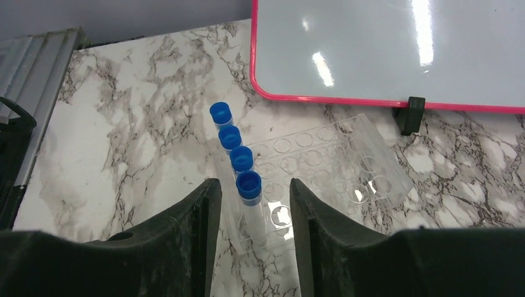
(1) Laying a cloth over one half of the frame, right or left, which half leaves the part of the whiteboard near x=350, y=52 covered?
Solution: Right.
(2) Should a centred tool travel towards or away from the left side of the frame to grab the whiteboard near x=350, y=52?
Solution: Away from.
